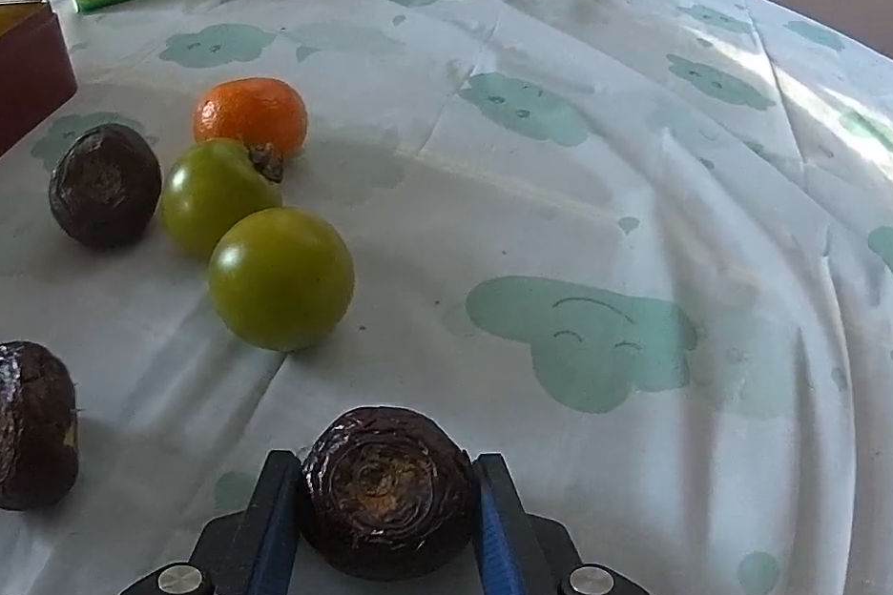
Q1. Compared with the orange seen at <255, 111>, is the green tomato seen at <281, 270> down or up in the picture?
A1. Down.

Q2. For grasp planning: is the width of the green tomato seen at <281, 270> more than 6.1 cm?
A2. No.

